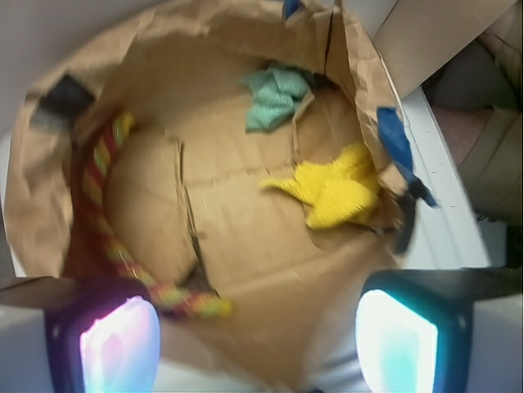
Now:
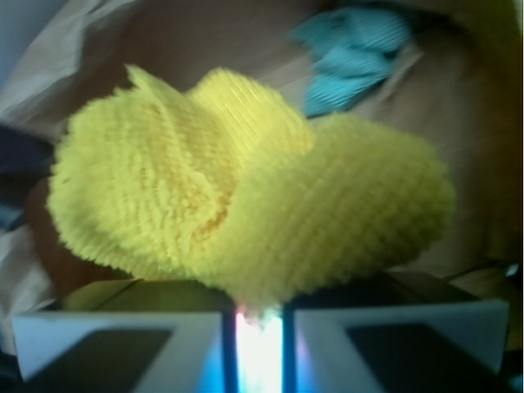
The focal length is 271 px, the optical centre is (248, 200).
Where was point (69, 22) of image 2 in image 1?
[123, 37]
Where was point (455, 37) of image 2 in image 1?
[339, 93]
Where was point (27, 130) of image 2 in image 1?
[86, 84]
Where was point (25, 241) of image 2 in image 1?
[57, 153]
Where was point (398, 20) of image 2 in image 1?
[302, 78]
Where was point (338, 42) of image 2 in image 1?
[266, 87]
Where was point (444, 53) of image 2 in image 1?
[332, 102]
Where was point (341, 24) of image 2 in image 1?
[269, 77]
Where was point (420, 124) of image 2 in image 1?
[316, 143]
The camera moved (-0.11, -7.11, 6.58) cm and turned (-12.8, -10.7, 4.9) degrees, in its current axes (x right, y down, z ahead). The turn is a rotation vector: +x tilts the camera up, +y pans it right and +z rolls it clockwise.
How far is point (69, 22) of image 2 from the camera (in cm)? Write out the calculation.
Same point in image 1: (123, 37)
Lens distortion: too large to triangulate
Depth by eye ≈ 7.8 cm
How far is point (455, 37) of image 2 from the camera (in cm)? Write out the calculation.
Same point in image 1: (339, 93)
Lens distortion: too large to triangulate
Depth by eye ≈ 14.5 cm
